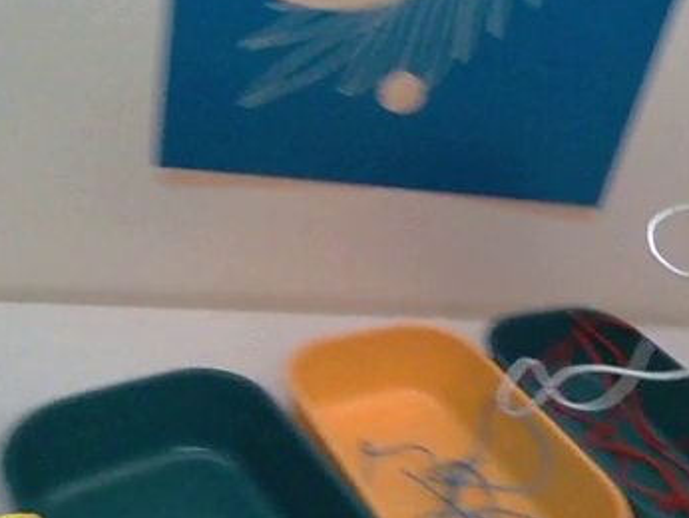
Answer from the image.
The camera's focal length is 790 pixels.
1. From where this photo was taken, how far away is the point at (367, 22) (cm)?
Around 61.4 cm
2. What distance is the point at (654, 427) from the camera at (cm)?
Around 65.4 cm
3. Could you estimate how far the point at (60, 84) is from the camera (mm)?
Around 598 mm
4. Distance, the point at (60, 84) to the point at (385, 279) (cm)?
Around 32.1 cm
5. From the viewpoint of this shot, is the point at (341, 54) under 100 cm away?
Yes
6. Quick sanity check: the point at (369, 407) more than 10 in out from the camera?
Yes
